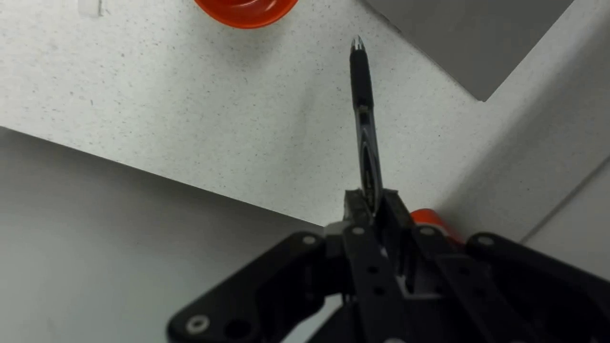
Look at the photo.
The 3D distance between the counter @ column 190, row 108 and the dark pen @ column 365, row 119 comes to 231mm.
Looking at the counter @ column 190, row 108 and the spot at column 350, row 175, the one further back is the spot at column 350, row 175.
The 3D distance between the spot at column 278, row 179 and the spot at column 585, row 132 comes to 392mm.
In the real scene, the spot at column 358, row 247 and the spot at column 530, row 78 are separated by 462mm, point to point.
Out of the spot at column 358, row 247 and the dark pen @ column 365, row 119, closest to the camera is the spot at column 358, row 247.
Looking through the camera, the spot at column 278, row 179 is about 434mm away.
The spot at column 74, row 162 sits 413mm from the camera.
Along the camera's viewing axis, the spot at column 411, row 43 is 383mm out.
